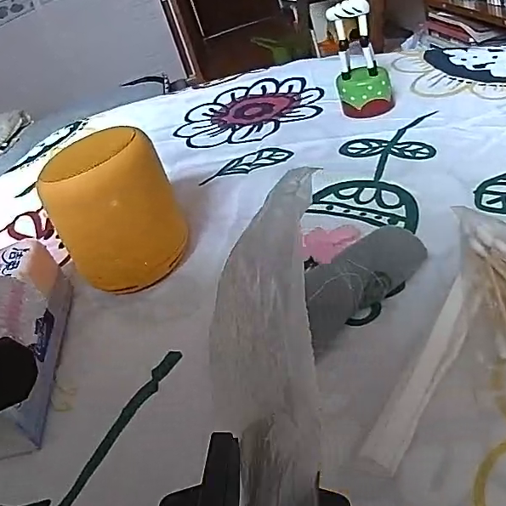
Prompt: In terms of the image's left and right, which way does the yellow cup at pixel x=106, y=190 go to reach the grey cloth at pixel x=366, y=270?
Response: Right

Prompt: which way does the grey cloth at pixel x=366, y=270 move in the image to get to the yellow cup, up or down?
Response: Up

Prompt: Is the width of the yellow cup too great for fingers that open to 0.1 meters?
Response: No

